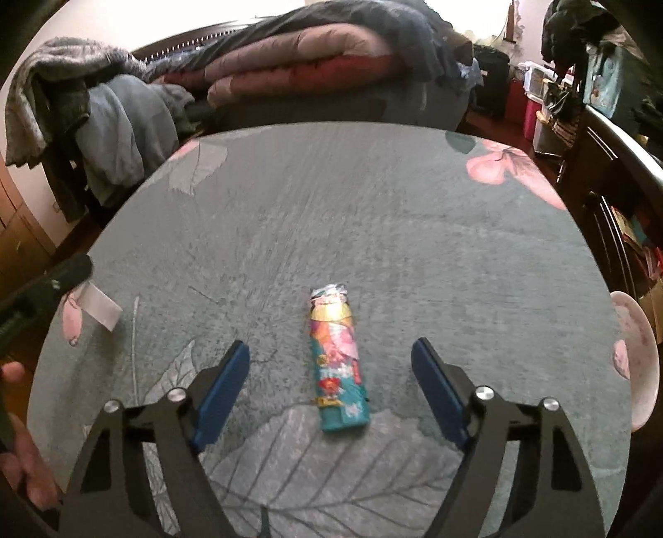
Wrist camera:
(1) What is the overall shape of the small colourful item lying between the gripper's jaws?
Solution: a narrow, elongated tube-like shape
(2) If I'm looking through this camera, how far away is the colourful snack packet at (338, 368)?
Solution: Maybe 11.5 cm.
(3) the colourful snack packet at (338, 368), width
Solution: That'd be about 2.2 cm.
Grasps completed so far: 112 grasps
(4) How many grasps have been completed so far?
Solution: 112 grasps
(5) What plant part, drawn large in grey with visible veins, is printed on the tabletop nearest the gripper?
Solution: leaf
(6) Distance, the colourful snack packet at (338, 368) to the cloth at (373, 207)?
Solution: Around 13.3 cm.
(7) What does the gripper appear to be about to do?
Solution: pick up the colourful packet
